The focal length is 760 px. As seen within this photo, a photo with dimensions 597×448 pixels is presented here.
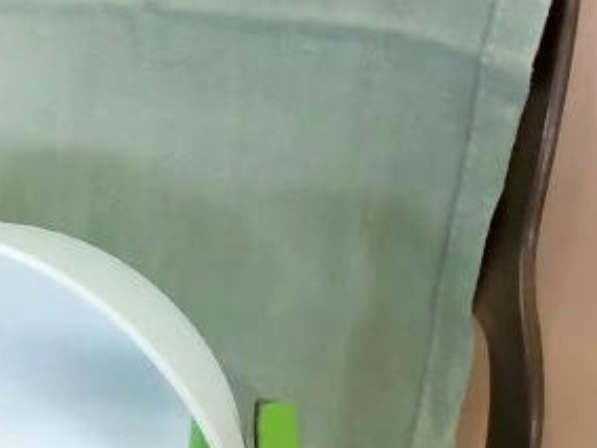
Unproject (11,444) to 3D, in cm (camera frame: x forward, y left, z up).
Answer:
(16.2, 6.6, -5.1)

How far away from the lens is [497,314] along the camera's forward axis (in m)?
0.161

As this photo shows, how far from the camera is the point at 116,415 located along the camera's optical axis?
0.159 m

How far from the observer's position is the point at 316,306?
178mm

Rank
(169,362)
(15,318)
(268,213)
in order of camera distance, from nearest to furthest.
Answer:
(169,362) → (15,318) → (268,213)

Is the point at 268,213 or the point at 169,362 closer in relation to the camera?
the point at 169,362

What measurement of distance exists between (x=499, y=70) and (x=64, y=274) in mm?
93

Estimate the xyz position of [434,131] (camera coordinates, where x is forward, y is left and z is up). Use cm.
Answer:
(15.9, -2.9, 1.9)

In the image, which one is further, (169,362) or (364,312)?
(364,312)

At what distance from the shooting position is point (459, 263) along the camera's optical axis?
166mm

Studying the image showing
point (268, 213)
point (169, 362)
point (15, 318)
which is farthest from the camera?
point (268, 213)

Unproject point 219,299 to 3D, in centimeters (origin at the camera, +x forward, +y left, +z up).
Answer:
(18.1, 1.9, -1.8)

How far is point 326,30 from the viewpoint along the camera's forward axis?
157 millimetres

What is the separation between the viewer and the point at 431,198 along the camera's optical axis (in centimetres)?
16.4

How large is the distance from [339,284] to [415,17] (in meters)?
0.062

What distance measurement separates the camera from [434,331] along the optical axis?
0.173 meters

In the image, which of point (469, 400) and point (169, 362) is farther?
point (469, 400)

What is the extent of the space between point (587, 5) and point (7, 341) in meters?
0.151

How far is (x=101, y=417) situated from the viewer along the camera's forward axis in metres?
0.160

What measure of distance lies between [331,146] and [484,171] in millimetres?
34

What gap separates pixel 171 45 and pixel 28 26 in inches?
1.41

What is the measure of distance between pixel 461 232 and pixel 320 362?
0.047 m

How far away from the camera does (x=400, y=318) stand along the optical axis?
0.174 meters
